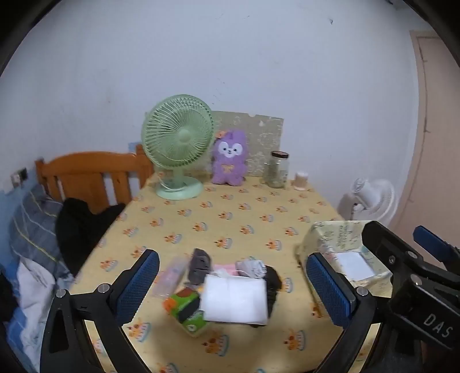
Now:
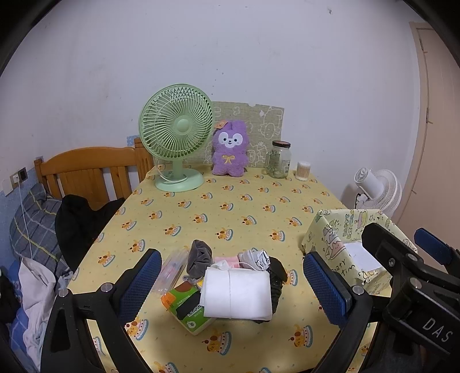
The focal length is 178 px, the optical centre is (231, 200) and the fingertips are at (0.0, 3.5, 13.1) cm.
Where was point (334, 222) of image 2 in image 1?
[328, 233]
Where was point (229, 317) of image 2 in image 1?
[227, 321]
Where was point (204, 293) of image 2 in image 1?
[204, 298]
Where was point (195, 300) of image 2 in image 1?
[195, 305]
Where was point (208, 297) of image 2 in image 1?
[208, 302]
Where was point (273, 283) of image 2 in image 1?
[269, 290]
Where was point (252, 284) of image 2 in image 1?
[249, 290]
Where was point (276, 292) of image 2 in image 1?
[271, 299]
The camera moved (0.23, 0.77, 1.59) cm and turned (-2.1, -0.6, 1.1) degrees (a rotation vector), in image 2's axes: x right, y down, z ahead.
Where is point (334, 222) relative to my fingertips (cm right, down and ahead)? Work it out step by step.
Same point in image 1: (328, 233)
Lens distortion: too large to triangulate
Depth ≈ 30.2 cm
Right of the camera ≈ 19.9 cm
Down from the camera ≈ 4.3 cm
From the fingertips = (right, down, depth) - fingertips = (19.9, 4.3, 30.2) - (0.0, 3.5, 13.1) = (19.9, 0.8, 17.1) cm
Would the fingertips close on that exact spot? no
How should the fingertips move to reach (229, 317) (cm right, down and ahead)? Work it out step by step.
Same point in image 1: (227, 321)
Lens distortion: too large to triangulate
Depth ≈ 18.3 cm
Right of the camera ≈ -0.3 cm
Down from the camera ≈ 14.3 cm
From the fingertips = (right, down, depth) - fingertips = (-0.3, 14.3, 18.3) - (0.0, 3.5, 13.1) = (-0.3, 10.8, 5.2) cm
Would the fingertips close on that exact spot? no
